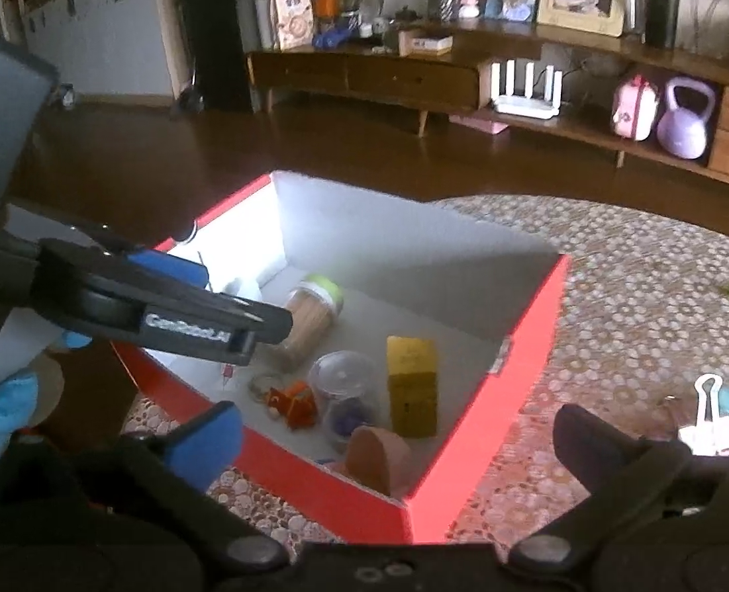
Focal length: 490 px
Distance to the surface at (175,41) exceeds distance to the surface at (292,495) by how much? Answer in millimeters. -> 2159 mm
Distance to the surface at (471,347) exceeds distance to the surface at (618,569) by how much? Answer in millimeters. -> 346 mm
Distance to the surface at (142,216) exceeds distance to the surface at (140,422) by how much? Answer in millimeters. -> 1346 mm
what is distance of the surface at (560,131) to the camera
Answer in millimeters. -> 1565 mm
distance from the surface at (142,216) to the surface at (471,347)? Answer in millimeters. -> 1648 mm
